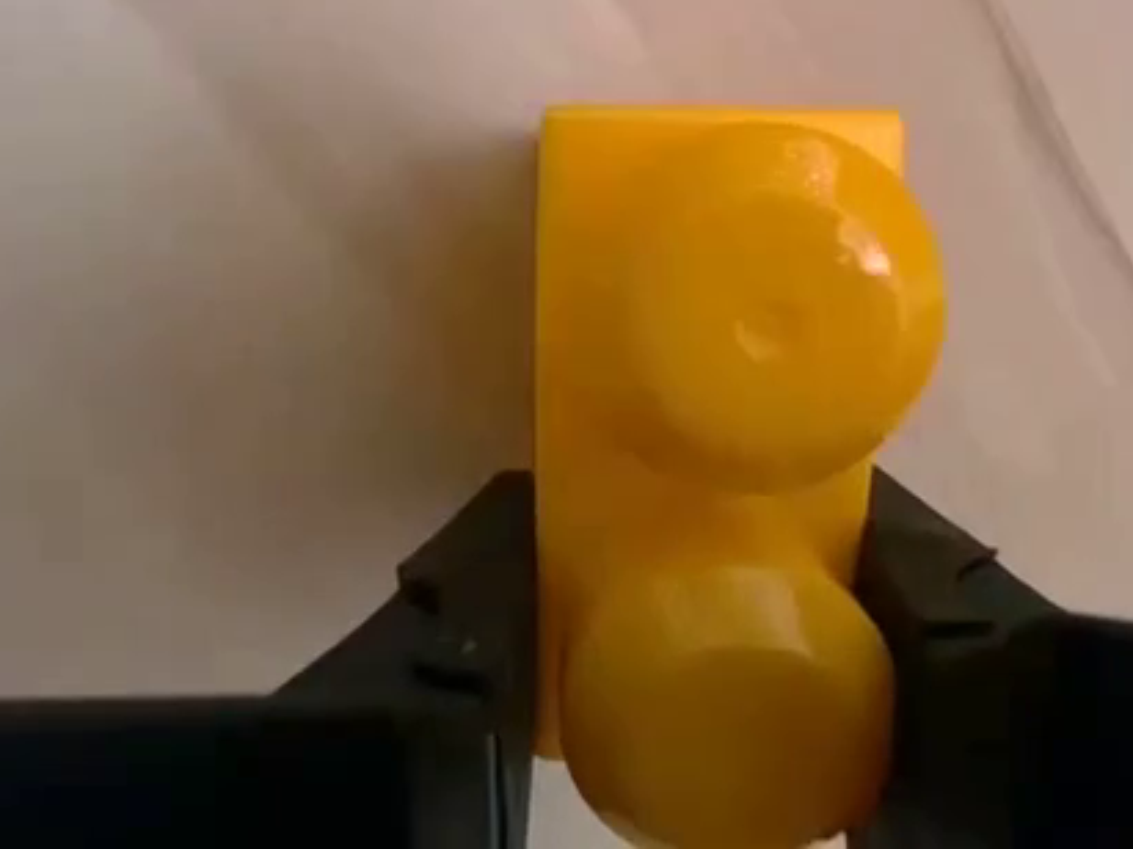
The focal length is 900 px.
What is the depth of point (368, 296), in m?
0.109
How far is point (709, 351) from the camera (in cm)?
7.0
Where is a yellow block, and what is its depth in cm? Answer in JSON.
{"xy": [726, 453], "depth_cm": 7.2}
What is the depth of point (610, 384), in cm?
7.6
